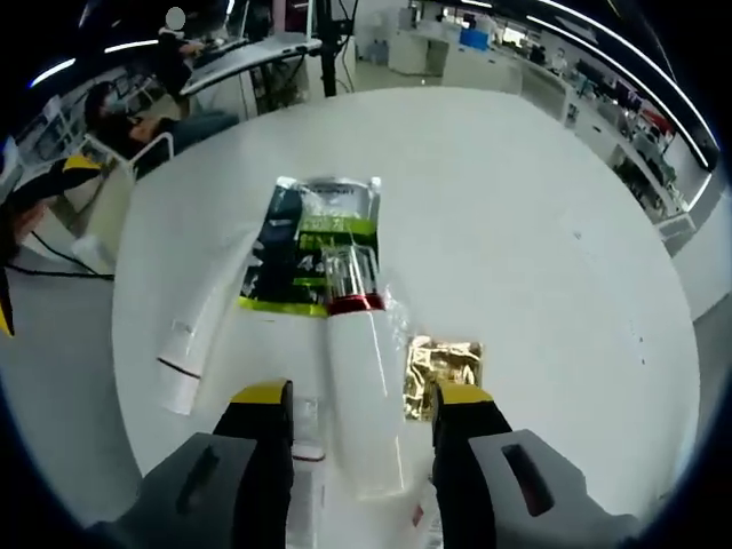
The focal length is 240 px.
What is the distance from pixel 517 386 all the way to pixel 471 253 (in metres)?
0.131

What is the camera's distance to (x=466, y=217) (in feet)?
0.781

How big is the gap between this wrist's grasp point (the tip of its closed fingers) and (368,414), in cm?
4.9

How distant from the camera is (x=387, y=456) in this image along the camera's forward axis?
0.445 feet

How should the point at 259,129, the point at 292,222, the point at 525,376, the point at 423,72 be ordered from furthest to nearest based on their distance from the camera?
the point at 423,72, the point at 259,129, the point at 292,222, the point at 525,376

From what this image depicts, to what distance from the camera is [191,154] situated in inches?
12.57

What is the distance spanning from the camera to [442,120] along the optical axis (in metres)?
0.355

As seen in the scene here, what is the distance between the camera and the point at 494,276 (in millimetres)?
205

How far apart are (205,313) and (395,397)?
0.160 metres

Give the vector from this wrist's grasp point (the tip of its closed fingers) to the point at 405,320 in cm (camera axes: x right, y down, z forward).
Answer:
(2.3, -2.0, 5.8)

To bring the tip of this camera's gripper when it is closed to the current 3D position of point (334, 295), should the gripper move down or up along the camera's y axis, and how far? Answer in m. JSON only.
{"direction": "up", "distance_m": 0.042}

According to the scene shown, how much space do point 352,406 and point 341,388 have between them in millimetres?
16

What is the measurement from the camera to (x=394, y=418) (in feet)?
0.492

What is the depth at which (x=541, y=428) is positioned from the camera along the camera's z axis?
13.4 centimetres

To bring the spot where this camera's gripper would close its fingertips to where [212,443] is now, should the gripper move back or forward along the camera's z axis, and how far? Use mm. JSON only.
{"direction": "back", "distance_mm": 75}

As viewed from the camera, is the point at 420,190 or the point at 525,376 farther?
the point at 420,190

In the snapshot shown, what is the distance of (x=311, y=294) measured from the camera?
0.631 ft

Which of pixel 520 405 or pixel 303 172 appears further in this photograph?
pixel 303 172

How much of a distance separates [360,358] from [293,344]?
6.5 cm

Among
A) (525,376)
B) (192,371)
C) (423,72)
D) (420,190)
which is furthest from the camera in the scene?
(423,72)

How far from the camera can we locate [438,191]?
256 mm

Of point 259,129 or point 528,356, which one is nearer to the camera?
point 528,356

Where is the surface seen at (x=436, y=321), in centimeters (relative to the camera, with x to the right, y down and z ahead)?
(5.9, 3.7, 18.5)

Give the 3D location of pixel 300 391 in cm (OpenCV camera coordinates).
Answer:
(-4.5, 8.5, 15.8)

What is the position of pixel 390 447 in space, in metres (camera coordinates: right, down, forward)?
(0.020, 0.122, 0.139)

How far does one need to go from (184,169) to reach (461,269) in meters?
0.433
